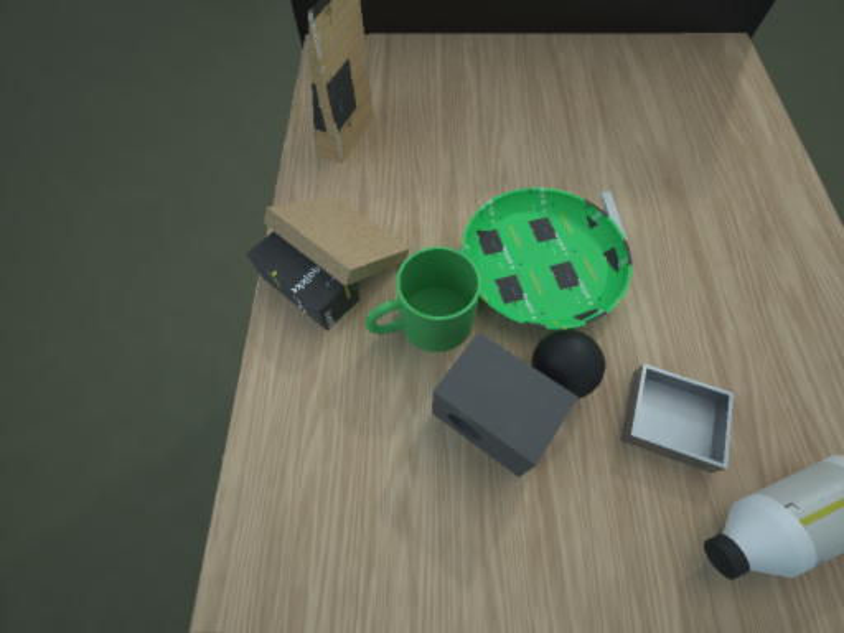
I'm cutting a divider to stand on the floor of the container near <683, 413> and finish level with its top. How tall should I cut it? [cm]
2

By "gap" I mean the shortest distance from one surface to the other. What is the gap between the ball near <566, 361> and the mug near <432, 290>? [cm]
7

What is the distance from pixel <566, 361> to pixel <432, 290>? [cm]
17

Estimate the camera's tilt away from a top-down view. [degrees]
26

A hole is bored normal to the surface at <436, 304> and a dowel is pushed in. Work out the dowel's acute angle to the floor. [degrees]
90

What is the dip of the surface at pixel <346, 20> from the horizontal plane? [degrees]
90

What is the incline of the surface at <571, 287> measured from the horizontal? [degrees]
0

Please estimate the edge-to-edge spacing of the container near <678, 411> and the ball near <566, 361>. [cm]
4

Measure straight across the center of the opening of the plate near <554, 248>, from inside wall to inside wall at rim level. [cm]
18

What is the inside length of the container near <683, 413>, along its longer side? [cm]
8

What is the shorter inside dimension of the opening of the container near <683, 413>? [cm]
7

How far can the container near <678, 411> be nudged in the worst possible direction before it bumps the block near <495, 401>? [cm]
6

